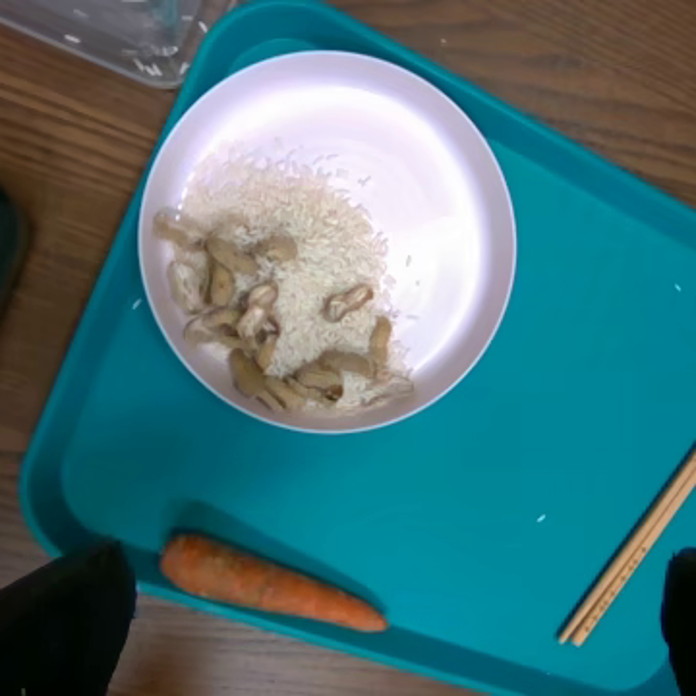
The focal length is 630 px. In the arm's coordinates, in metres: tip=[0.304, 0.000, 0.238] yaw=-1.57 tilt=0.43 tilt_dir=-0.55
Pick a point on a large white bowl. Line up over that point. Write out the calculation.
Large white bowl: at (318, 103)
Where the gripper would land: (291, 377)
Gap right in the image: about 0.014 m
Gap up in the image: about 0.135 m
Image right, in the arm's axes = (cos(yaw), sin(yaw)) = (cos(-1.57), sin(-1.57)) = (0.001, -1.000)
Image up, in the arm's axes = (-sin(yaw), cos(yaw)) = (1.000, 0.001)
Move = gap right * image right + gap up * image up = 0.014 * (0.001, -1.000) + 0.135 * (1.000, 0.001) = (0.135, -0.014) m
Target = tip + move = (0.304, 0.000) + (0.135, -0.014) = (0.439, -0.014) m
Length of the move = sqrt(0.135^2 + (-0.014)^2) = 0.136 m
Lined up already (within 0.02 m)? 0.136 >= 0.02, so no
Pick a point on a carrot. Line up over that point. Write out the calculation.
Carrot: at (215, 571)
Where the gripper would land: (291, 377)
Gap right in the image: about -0.038 m
Gap up in the image: about -0.094 m
Image right, in the arm's axes = (cos(yaw), sin(yaw)) = (cos(-1.57), sin(-1.57)) = (0.001, -1.000)
Image up, in the arm's axes = (-sin(yaw), cos(yaw)) = (1.000, 0.001)
Move = gap right * image right + gap up * image up = -0.038 * (0.001, -1.000) + (-0.094) * (1.000, 0.001) = (-0.094, 0.038) m
Target = tip + move = (0.304, 0.000) + (-0.094, 0.038) = (0.210, 0.038) m
Length of the move = sqrt((-0.094)^2 + 0.038^2) = 0.101 m
Lined up already (within 0.02 m)? 0.101 >= 0.02, so no
